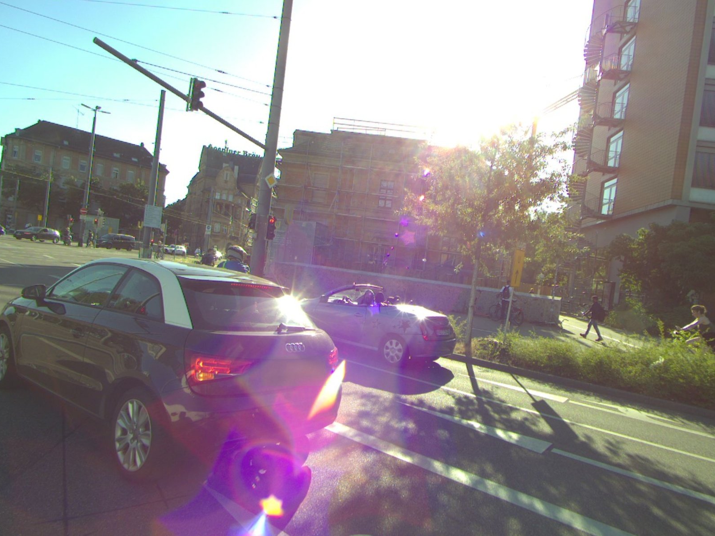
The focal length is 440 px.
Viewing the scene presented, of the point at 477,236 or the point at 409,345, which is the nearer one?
the point at 409,345

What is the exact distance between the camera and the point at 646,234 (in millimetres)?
24630

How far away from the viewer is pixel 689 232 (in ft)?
75.8

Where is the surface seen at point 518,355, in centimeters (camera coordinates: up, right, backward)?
(-191, 368, -984)

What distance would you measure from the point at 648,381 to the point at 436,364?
157 inches

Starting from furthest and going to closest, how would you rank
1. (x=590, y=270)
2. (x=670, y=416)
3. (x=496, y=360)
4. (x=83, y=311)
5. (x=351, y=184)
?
1. (x=351, y=184)
2. (x=590, y=270)
3. (x=496, y=360)
4. (x=670, y=416)
5. (x=83, y=311)

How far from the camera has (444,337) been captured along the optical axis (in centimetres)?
850

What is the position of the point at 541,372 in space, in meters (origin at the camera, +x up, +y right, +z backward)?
(-2.17, 3.96, -9.27)

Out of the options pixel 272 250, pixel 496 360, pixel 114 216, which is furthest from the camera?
pixel 114 216

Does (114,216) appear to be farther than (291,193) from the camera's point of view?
Yes

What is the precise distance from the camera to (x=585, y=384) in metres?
8.48

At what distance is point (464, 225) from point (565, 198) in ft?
7.74

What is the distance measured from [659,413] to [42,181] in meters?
85.3

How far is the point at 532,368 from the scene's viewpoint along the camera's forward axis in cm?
949

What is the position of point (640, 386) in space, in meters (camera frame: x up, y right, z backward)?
(-2.20, 5.45, -8.21)

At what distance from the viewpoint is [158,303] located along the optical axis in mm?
3307

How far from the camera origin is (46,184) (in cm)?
7104

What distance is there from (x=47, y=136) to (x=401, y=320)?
94.6 meters

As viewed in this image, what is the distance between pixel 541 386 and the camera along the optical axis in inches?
323

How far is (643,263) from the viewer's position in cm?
2505

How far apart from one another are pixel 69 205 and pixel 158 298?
88.4m

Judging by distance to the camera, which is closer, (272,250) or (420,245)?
(272,250)

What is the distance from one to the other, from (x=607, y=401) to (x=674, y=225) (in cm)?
2032
